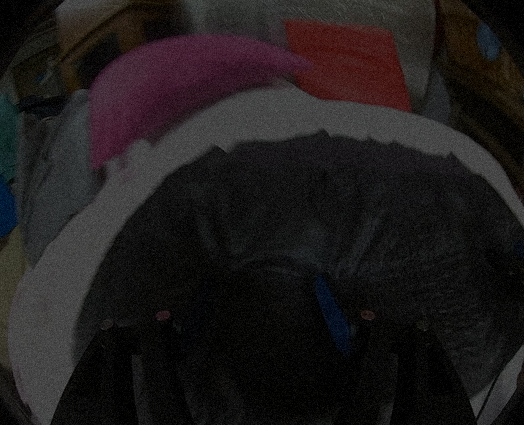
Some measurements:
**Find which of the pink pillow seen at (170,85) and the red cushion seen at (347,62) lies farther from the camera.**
the red cushion

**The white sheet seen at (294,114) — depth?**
about 29.2 cm

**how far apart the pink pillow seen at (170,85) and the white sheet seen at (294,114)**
about 19.8 cm

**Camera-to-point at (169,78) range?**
about 17.5 cm

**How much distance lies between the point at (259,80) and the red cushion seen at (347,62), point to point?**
about 33.4 cm

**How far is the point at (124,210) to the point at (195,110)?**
about 18.6 cm

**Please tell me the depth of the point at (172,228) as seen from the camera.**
about 14.2 cm

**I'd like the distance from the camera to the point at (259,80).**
about 26.4 cm

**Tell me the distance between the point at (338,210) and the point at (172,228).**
about 12.2 cm

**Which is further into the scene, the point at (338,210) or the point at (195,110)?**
the point at (195,110)

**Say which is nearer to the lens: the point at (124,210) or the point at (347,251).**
the point at (347,251)

